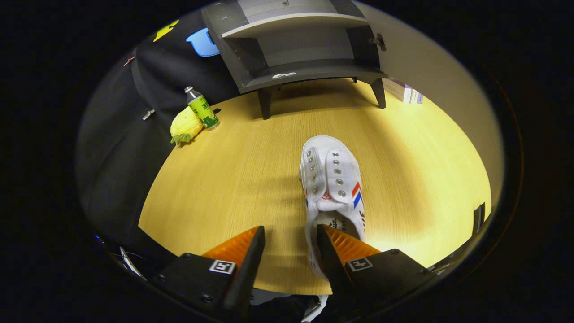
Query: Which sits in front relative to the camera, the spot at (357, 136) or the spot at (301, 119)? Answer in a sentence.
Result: The nearer one is the spot at (357, 136).
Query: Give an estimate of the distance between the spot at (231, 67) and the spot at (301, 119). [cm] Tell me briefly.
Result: About 23 cm, straight-line.
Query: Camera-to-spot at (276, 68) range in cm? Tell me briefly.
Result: Roughly 37 cm from the viewpoint.
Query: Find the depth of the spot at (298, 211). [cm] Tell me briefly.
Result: 22 cm or so.
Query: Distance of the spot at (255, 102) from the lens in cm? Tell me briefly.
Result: About 50 cm.
